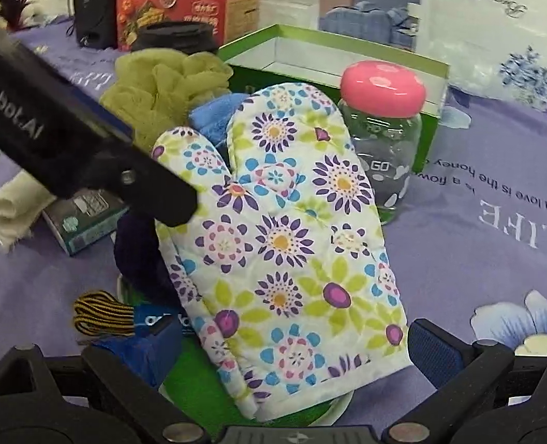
(1) What's the straight distance from the point near (194, 380) over to the point at (456, 334)? Measure in inches.
Solution: 6.6 in
(2) How much farther from the viewer is the point at (358, 236) than the point near (194, 380)? Measure in inches.
Solution: 1.6 in
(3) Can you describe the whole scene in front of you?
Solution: A white oven mitt with a colourful flower pattern is in the middle, lying over a round green item, with my black gripper parts around the edges of the view. Around it are a clear jar with a pink lid, a bunched olive-green item, a dark coiled cord with yellowish stripes and a small dark box. Behind them are a green and white open box and some red packaging, all on a purple-blue printed cloth.
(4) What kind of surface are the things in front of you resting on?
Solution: They are resting on a surface covered with a purple-blue cloth that has printed writing and flowers on it.
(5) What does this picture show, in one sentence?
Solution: It shows a floral oven mitt among assorted household items on a purple-blue printed cloth, with black gripper parts at the edges of the view.
